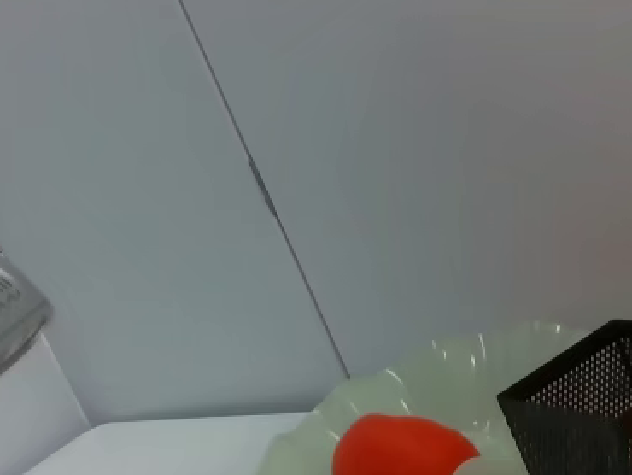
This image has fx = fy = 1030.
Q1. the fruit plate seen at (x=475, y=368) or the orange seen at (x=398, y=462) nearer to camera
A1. The orange.

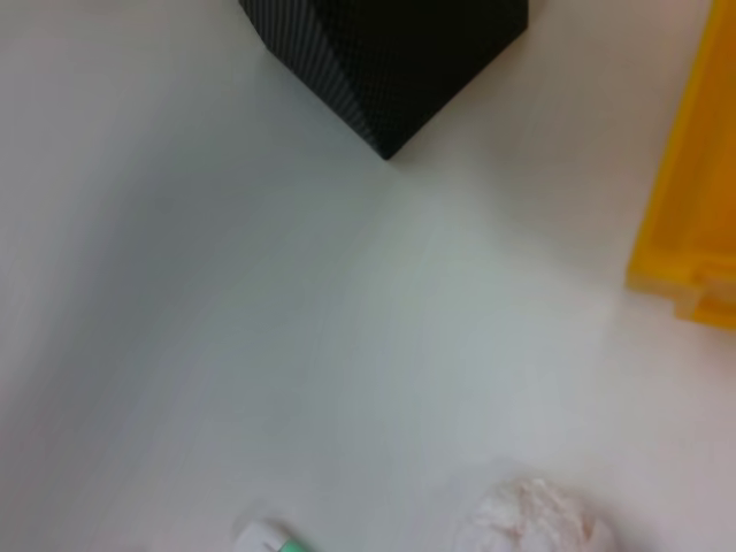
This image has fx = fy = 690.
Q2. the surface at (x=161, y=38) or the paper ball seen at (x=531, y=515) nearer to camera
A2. The paper ball seen at (x=531, y=515).

